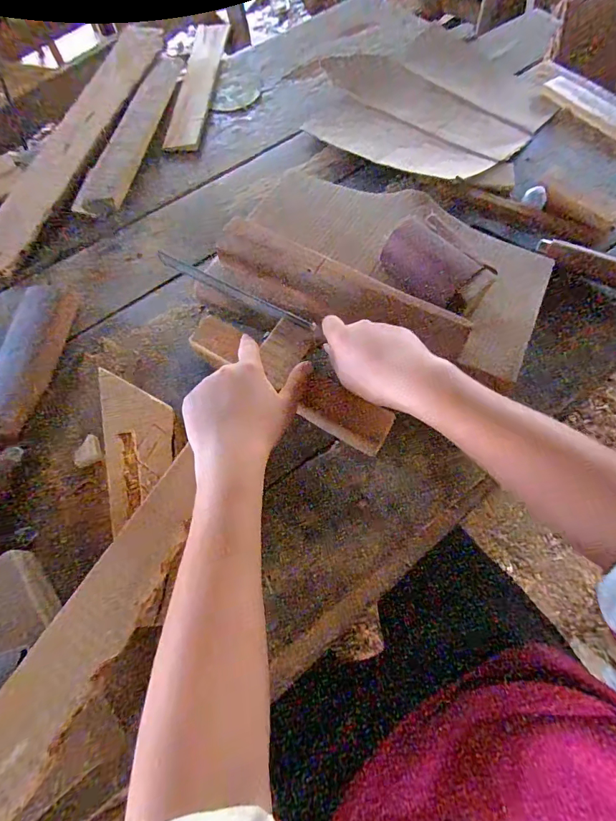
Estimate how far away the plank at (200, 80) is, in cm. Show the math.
Endpoints: (215, 24), (179, 152)
Actual size: about 22.6 cm
Size in pixels = sqrt((215 - 179)^2 + (152 - 24)^2) = 133 px
Focal length: about 400 px
Depth = focal length * actual size / size in pixels = 400 * 22.6 / 133 = 68.0 cm
